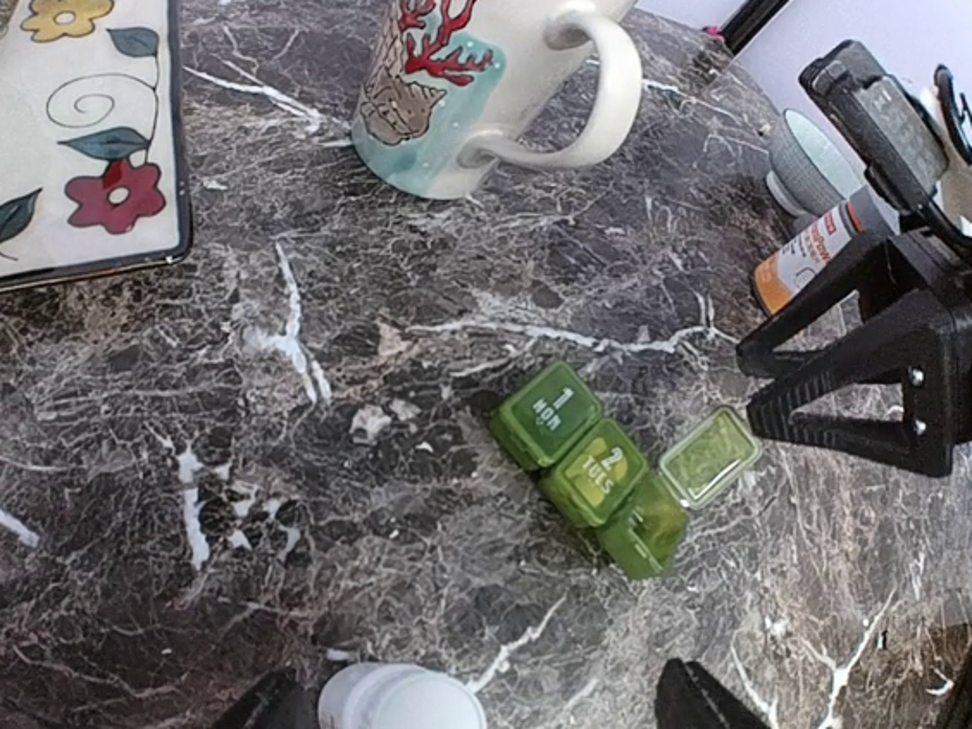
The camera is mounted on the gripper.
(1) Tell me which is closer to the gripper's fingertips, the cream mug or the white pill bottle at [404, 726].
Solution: The white pill bottle
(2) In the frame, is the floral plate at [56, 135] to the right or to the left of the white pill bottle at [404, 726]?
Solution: Left
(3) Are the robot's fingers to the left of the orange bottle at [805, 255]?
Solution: Yes
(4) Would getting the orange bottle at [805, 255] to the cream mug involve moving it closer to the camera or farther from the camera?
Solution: Closer
